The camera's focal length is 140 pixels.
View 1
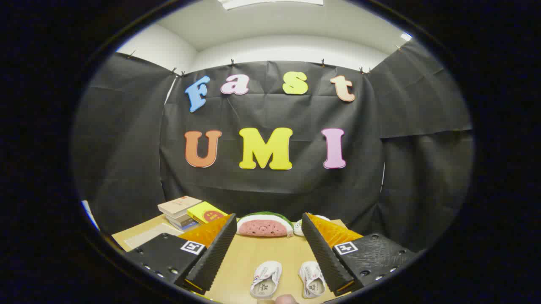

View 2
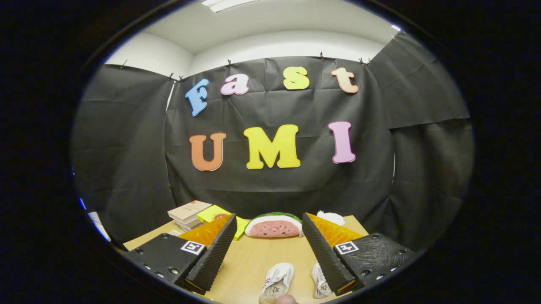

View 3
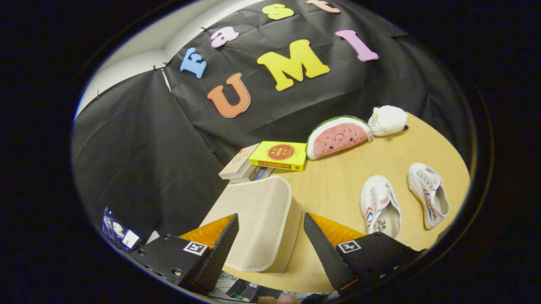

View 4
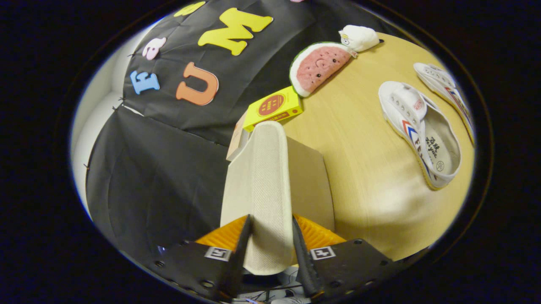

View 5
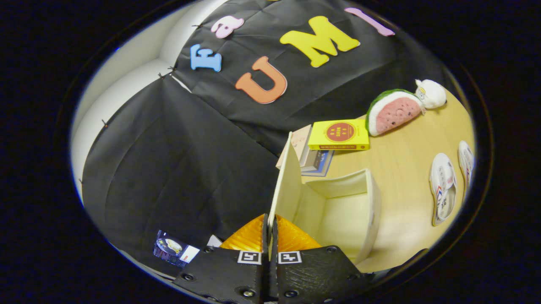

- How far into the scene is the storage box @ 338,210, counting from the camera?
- Close to 38.2 cm.
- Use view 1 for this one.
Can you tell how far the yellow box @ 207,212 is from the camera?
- Close to 62.6 cm.
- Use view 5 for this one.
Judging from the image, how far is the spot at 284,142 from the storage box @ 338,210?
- Around 78.1 cm, point to point.
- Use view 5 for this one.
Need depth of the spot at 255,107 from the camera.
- It's about 89.7 cm away.
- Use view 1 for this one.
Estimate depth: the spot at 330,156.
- The camera is 86.2 cm from the spot at 330,156.
